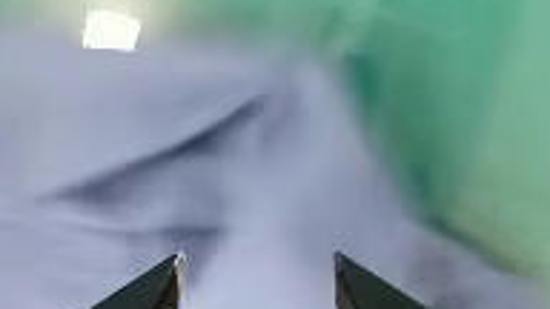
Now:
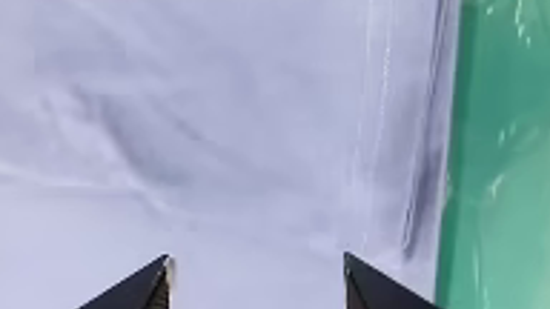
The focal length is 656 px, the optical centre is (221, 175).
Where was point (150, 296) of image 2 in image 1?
on the gripper
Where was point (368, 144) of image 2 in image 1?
out of view
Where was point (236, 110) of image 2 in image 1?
out of view
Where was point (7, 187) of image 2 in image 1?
out of view
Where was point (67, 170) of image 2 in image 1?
out of view
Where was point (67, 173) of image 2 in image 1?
out of view
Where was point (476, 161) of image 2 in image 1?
out of view
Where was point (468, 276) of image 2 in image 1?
out of view
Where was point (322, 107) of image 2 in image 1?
out of view
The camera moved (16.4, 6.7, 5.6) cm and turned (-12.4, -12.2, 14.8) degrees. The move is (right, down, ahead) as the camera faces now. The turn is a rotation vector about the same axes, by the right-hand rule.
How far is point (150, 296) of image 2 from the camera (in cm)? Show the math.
Same point in image 1: it moves with the camera, so can't triangulate
Depth ≈ 14.1 cm
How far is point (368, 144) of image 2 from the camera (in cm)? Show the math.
Same point in image 1: out of view, so can't triangulate
Depth ≈ 23.4 cm
